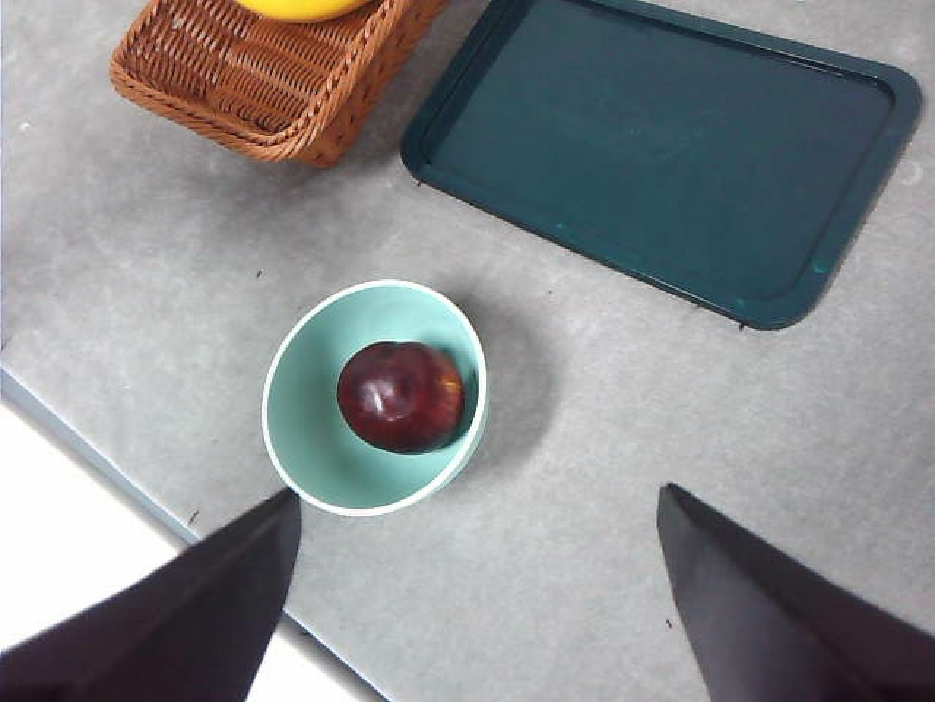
sideways move needed to align with the green bowl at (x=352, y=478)?
A: 6.9 centimetres right
B: 6.9 centimetres left

B

Say how far the tool tip is from the basket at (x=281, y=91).
A: 134.1 centimetres
B: 76.1 centimetres
C: 43.1 centimetres
D: 24.5 centimetres

C

Is the tray at (x=709, y=157) on the gripper's right or left side?
A: right
B: left

A

After going 9.2 centimetres forward, am I still short of the green bowl?
A: Yes
B: No

A

Determine the axial distance between the fingertips and the tray at (x=709, y=157).
A: 28.0 centimetres
B: 19.7 centimetres
C: 39.9 centimetres
D: 56.7 centimetres

A

Gripper-frame vertical error to the tray at (x=709, y=157)?
A: 3.8 centimetres down
B: 3.8 centimetres up

B

